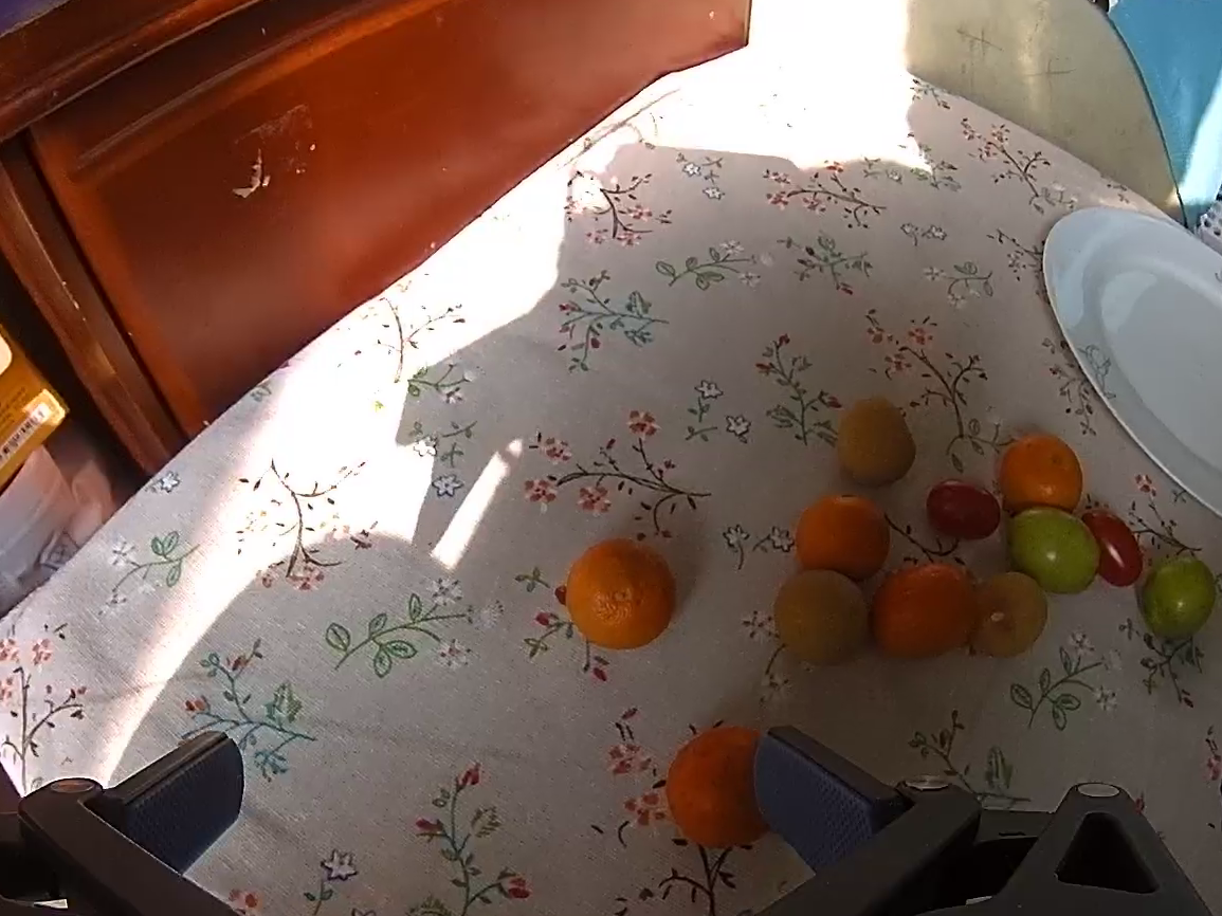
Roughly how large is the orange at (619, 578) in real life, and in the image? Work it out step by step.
Physical size ≈ 3.0 cm
Edges: (619, 539), (619, 648)
Apparent size = 648 - 539 = 109 px
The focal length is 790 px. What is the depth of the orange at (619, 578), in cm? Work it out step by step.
Depth = focal length * physical size / apparent size = 790 * 3.0 / 109 = 21.7 cm
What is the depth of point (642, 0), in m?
0.338
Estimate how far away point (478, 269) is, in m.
0.320
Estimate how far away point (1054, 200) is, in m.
0.327
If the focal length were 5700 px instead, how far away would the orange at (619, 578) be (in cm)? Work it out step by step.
Depth = focal length * physical size / apparent size = 5700 * 3.0 / 109 = 156.9 cm
